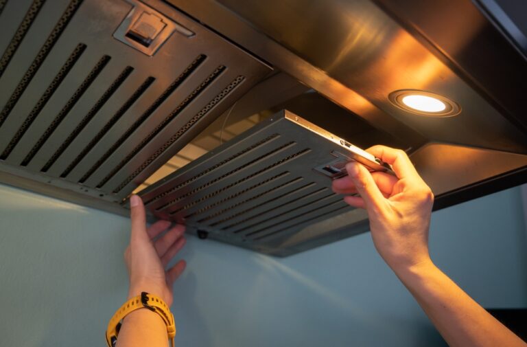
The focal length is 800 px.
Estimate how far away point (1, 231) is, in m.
1.013
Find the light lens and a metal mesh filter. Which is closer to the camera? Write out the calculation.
Light lens: pixel (423, 103), depth ≈ 91.9 cm
Metal mesh filter: pixel (254, 187), depth ≈ 101.8 cm
Comparison: 91.9 < 101.8
Closer: light lens
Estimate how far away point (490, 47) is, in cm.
81.2
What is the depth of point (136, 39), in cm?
81.4
